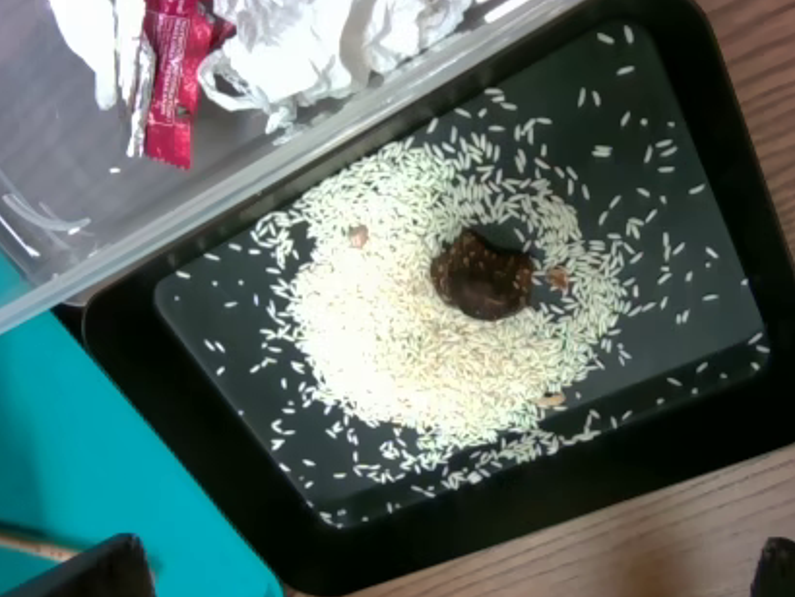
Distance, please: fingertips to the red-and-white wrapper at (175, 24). approx 8.2 in
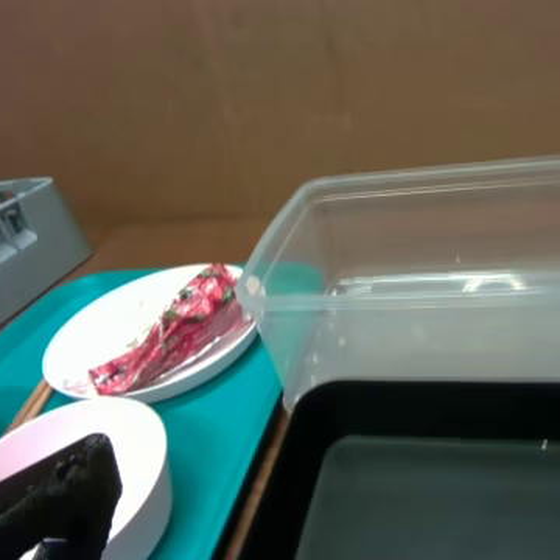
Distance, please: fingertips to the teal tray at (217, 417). approx 11.3 in
